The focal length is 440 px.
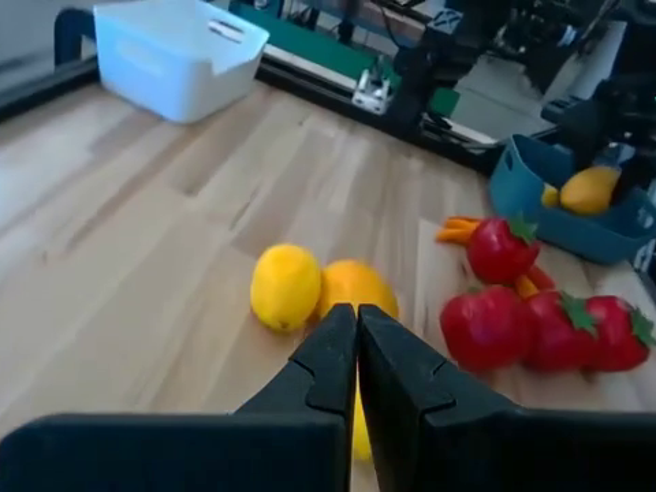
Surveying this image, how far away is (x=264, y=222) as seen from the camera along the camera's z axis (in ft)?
1.36

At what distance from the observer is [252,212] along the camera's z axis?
1.373 ft

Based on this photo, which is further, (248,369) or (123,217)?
(123,217)

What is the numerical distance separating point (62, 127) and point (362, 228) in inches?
12.19

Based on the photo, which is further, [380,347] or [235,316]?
[235,316]

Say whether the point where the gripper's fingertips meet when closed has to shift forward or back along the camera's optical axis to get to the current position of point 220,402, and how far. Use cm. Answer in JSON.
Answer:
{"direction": "forward", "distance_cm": 15.6}

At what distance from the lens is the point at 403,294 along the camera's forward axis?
401mm

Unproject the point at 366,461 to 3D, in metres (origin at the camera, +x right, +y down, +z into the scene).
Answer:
(0.024, 0.131, 0.269)

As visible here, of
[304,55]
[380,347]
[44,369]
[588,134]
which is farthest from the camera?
[304,55]

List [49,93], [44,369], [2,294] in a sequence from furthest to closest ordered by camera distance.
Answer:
[49,93] > [2,294] > [44,369]

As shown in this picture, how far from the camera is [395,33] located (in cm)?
154.1

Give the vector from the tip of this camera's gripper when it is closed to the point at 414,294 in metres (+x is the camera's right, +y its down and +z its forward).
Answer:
(0.071, 0.024, 0.297)

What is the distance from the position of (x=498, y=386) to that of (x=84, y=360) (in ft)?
0.98

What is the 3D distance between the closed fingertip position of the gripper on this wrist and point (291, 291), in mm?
193

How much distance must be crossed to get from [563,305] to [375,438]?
326mm

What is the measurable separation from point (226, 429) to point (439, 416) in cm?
3.3

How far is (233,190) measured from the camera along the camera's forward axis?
43.5 cm

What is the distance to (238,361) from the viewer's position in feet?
0.95

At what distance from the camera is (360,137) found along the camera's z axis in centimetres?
63.3

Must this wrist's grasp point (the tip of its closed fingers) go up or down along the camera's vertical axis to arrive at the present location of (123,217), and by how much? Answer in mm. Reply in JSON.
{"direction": "up", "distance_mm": 43}

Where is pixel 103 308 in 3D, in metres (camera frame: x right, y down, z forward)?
(-0.148, 0.041, 0.287)

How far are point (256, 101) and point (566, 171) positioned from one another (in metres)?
0.45

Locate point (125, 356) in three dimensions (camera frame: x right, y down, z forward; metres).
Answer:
(-0.124, 0.067, 0.267)

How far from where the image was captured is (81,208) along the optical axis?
13.67 inches

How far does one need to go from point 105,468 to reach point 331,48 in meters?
1.65

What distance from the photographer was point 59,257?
0.30 metres

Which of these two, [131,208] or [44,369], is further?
[131,208]
